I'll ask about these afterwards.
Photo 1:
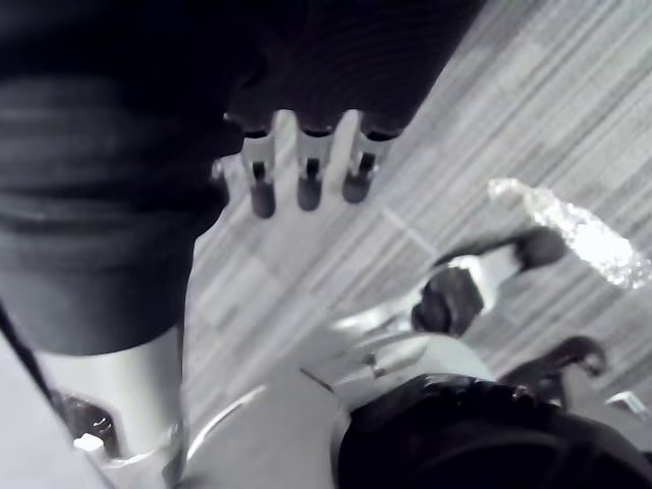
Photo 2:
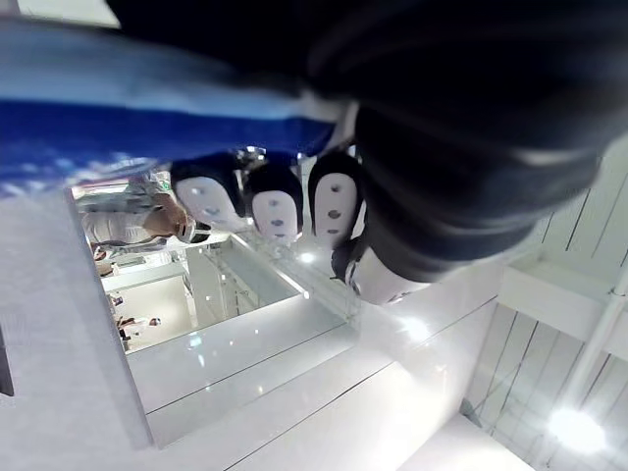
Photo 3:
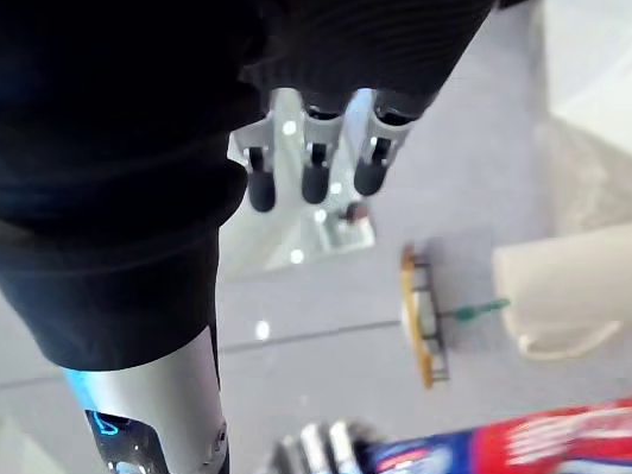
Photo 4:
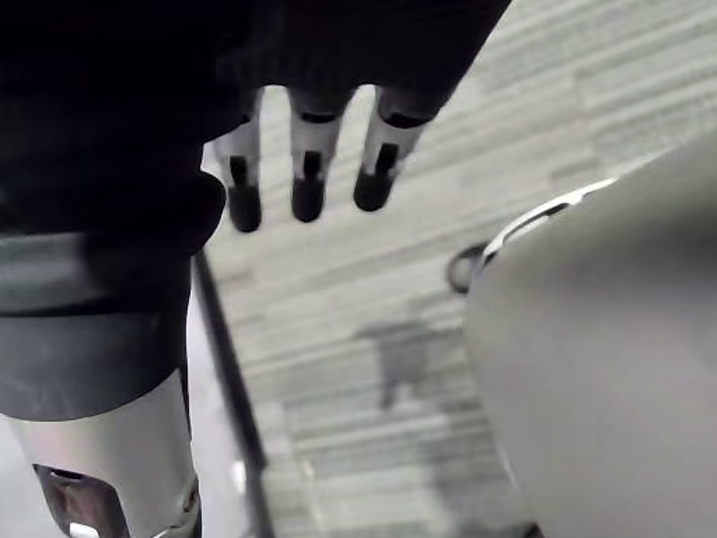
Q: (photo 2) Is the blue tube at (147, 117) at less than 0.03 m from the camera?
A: no
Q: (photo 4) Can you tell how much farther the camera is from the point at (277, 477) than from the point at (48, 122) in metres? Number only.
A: 0.569
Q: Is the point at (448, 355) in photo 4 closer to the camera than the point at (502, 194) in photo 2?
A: no
